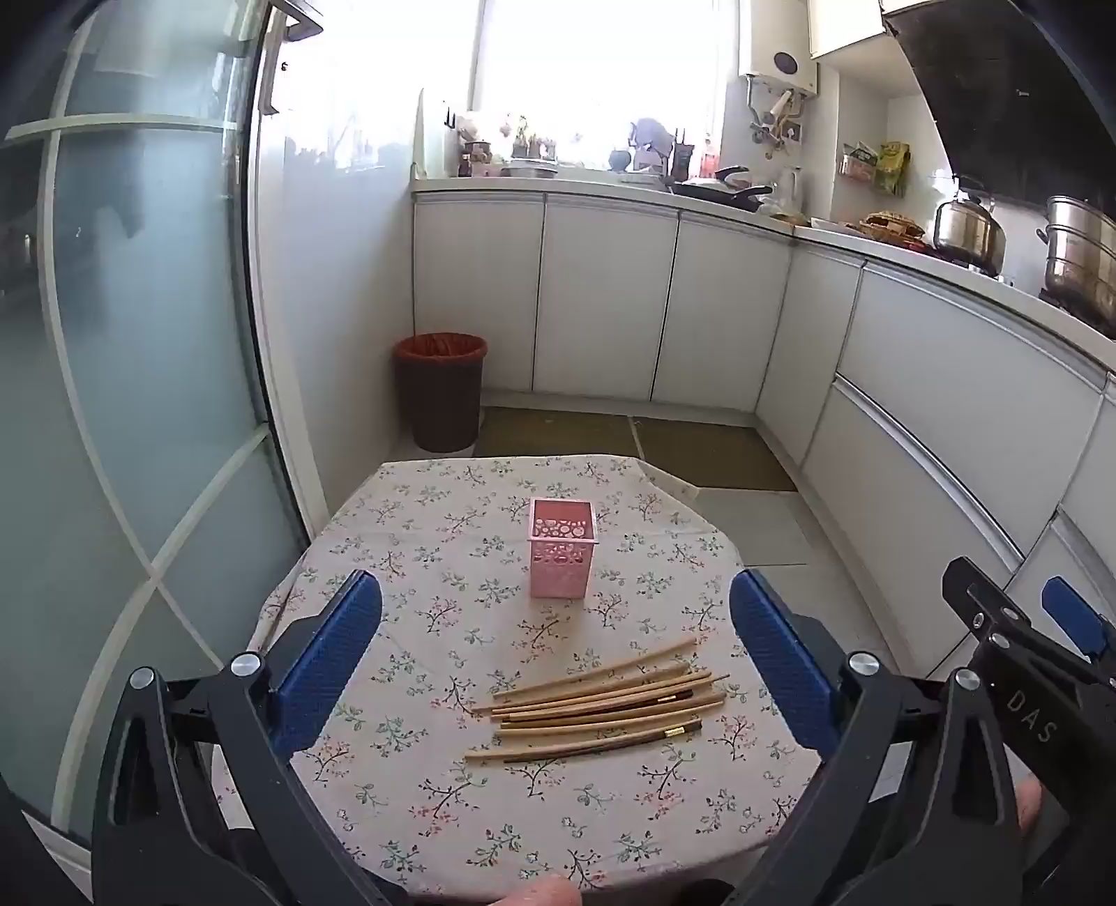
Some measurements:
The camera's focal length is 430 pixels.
> Tell me the width of the pink basket in the real world.
A: 0.098m
B: 0.067m
B: 0.067m
> How far away does the pink basket sit from the point where this was shot?
A: 0.697m
B: 1.023m
C: 0.324m
D: 0.475m
D: 0.475m
> What's the as-the-crow-flies distance from the bamboo chopstick located at x=691, y=640 to the pink basket located at x=571, y=567?
A: 0.168m
B: 0.082m
C: 0.040m
A: 0.168m
> Need depth of the bamboo chopstick located at x=691, y=640 from the camera.
A: 1.152m
B: 0.454m
C: 0.723m
B: 0.454m
